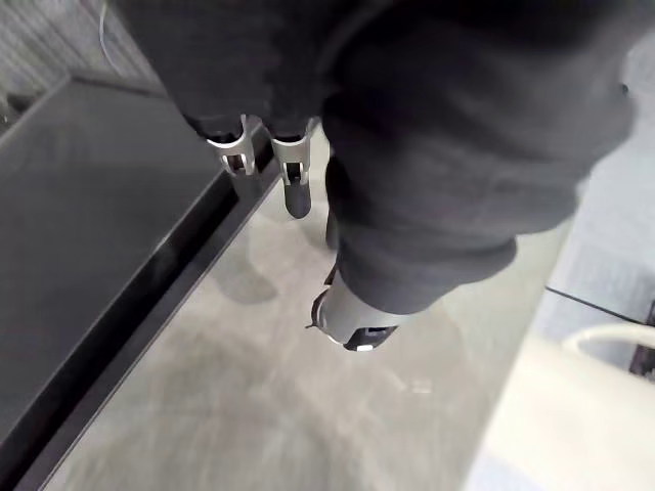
the surface at x=412, y=158 distance from viewpoint ... 5.0 cm.
d(the surface at x=412, y=158, the surface at x=296, y=310) ... 10.6 cm.
distance camera to the surface at x=33, y=445 ... 13.9 cm.
